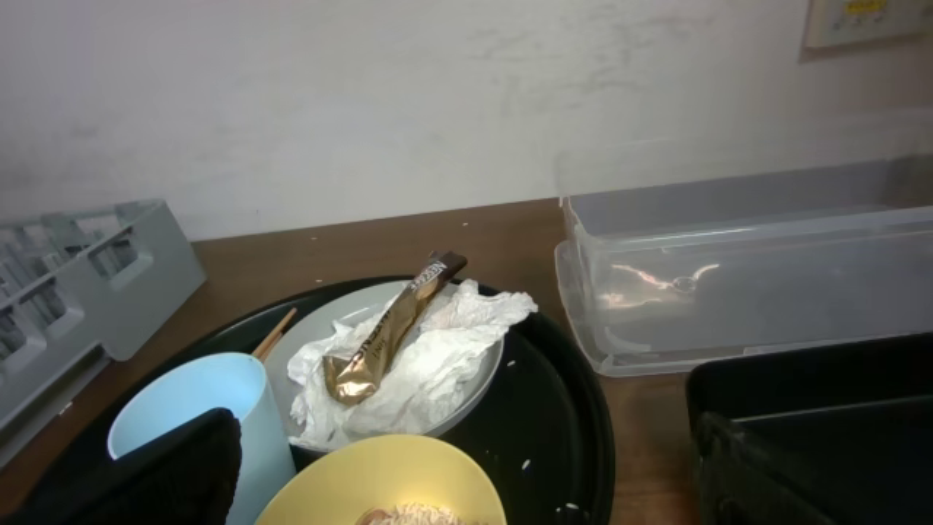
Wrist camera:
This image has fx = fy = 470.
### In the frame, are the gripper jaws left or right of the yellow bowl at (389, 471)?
Right

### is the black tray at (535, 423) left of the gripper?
No

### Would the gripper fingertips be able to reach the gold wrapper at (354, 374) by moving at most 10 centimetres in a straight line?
No

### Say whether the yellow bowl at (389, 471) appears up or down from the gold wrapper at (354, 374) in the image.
Down

